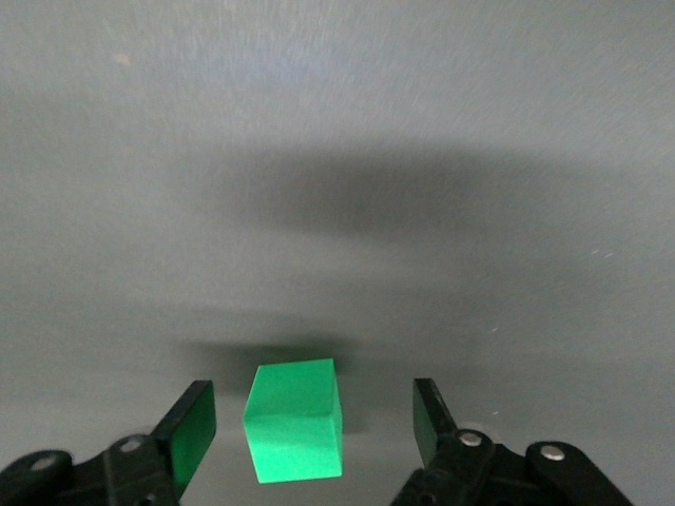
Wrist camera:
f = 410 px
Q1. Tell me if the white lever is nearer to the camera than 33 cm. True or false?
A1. I can't find the white lever in this picture.

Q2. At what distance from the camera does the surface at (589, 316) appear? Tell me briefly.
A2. I'd say 17.0 cm.

